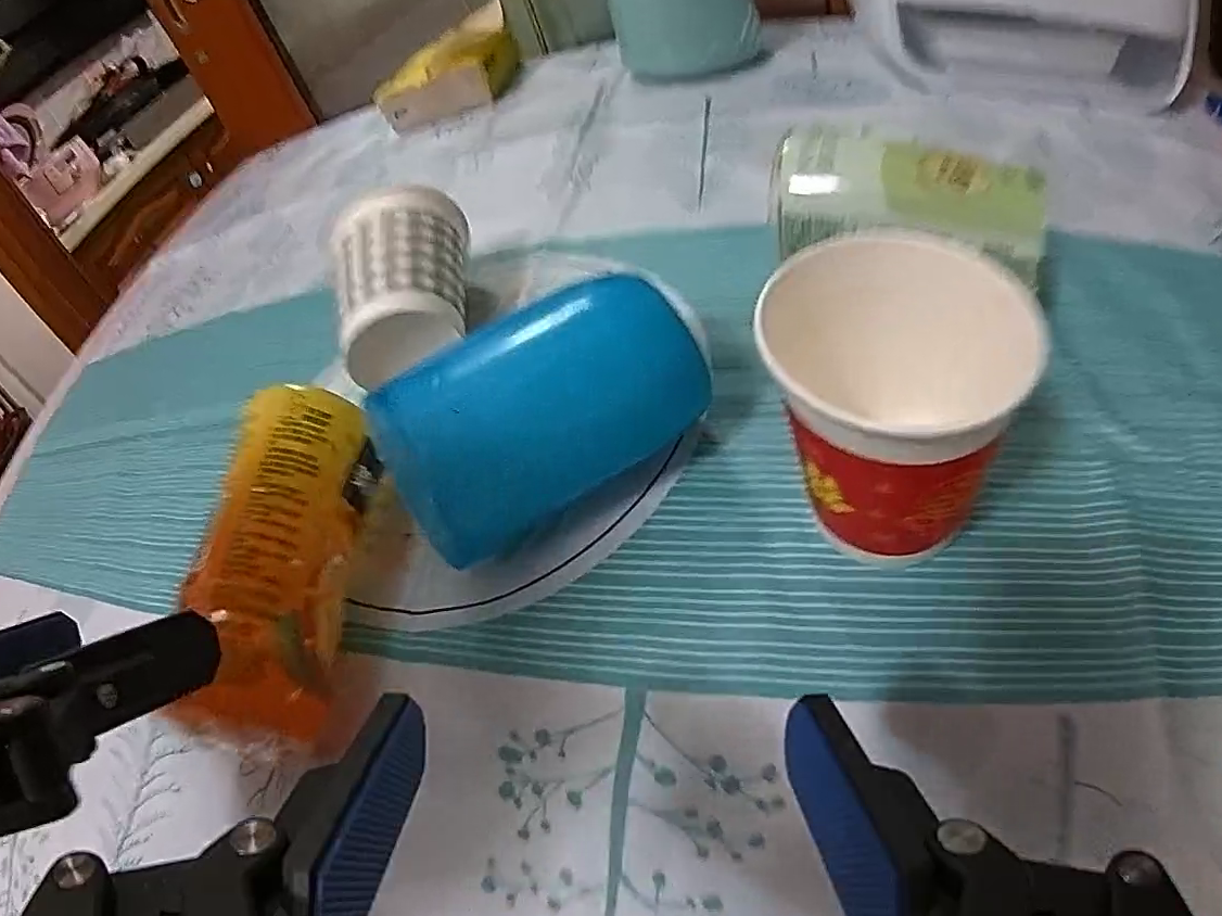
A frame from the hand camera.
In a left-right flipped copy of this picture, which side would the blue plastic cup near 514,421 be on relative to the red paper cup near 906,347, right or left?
Right.
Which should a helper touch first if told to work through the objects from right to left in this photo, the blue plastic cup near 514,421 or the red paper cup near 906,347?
The red paper cup.
